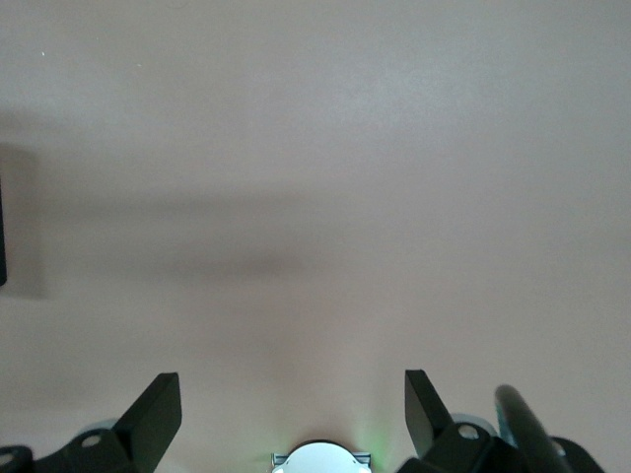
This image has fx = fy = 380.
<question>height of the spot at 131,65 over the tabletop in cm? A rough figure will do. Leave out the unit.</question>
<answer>0</answer>
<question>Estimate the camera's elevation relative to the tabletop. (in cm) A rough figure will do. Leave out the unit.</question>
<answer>59</answer>
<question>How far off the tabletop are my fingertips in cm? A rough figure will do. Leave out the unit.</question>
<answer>45</answer>
